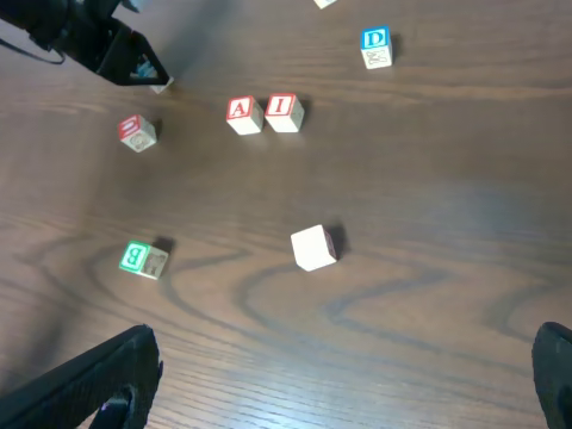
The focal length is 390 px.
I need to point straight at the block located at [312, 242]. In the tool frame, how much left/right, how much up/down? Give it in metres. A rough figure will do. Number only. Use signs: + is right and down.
(-0.03, 0.10)
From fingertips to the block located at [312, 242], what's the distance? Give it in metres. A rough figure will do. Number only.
0.25
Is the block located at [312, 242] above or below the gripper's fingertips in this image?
above
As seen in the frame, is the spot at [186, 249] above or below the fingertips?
above
